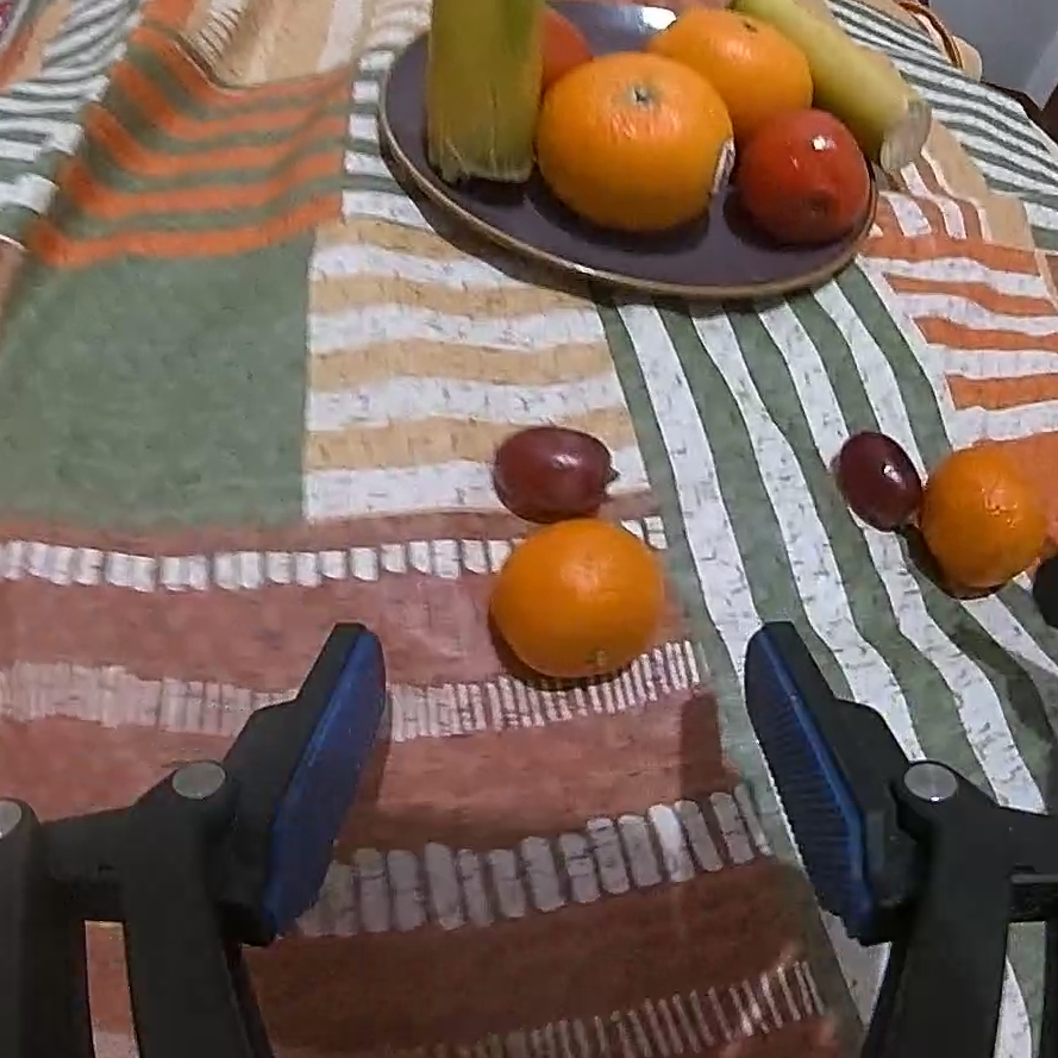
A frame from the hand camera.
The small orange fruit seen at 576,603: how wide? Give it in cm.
3.3 cm or so.
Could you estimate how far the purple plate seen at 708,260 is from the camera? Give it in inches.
Somewhere near 9.3 in.
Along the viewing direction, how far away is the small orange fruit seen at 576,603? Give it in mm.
That's 135 mm.
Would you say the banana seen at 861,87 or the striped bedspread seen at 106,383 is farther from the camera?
Probably the banana.
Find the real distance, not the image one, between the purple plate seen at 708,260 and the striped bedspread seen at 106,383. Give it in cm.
Best guess: 19.1 cm.
